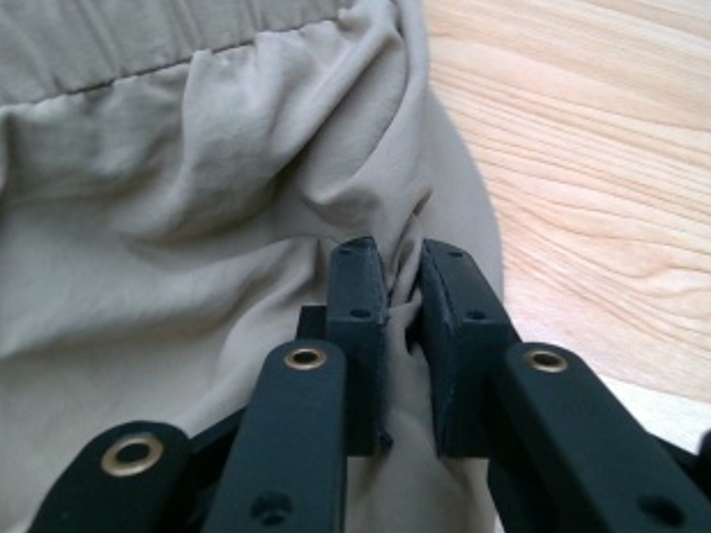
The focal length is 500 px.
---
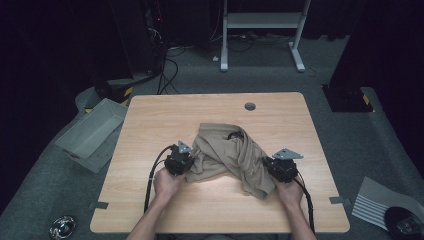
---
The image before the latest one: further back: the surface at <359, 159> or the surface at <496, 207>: the surface at <496, 207>
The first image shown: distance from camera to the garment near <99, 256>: 126 mm
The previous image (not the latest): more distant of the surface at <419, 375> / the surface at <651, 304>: the surface at <651, 304>
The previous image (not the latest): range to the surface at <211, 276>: 120 mm
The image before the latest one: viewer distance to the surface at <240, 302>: 119 mm
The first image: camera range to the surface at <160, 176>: 138 mm
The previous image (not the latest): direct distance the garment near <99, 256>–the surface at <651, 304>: 147 mm
